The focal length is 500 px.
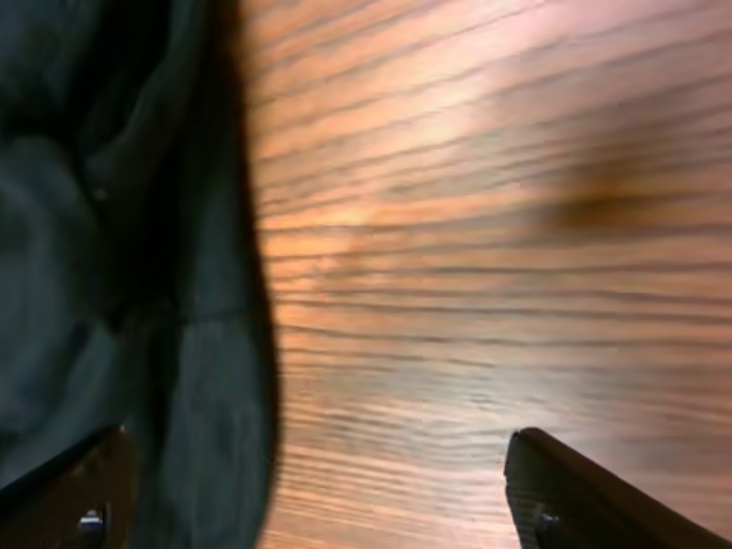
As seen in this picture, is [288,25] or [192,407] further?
[192,407]

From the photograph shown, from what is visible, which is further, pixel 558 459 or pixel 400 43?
pixel 400 43

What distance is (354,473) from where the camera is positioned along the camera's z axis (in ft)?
0.596

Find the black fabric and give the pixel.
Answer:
(37, 260)

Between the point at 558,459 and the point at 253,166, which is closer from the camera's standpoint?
the point at 558,459

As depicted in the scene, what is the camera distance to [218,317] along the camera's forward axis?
17.2 cm

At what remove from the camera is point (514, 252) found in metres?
0.140

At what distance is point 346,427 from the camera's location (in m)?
0.177

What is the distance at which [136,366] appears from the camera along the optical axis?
0.597 feet

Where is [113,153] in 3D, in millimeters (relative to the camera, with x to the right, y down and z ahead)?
(-83, -40, 155)

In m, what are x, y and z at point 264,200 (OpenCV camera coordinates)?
(-0.033, -0.024, 0.159)

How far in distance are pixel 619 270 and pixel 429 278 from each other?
5.0 centimetres

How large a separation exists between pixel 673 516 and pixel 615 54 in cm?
10.0

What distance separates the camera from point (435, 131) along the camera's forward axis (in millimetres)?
137

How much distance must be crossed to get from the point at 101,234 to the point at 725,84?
18.0 centimetres

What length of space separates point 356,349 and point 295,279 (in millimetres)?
31

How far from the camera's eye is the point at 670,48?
116 millimetres

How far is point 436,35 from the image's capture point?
0.129 m
